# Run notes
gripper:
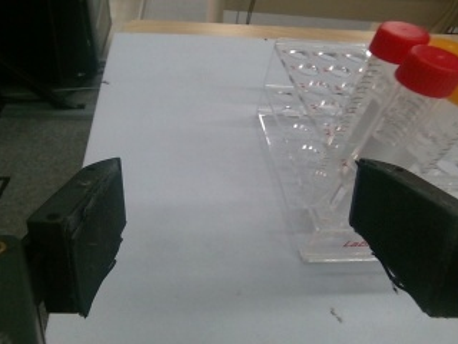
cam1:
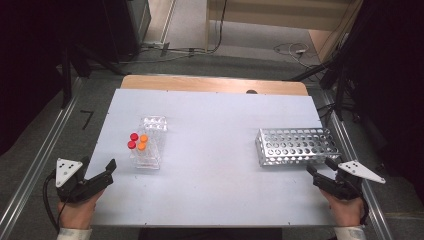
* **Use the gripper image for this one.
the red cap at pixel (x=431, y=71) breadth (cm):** 2
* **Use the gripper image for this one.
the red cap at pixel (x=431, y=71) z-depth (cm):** 12
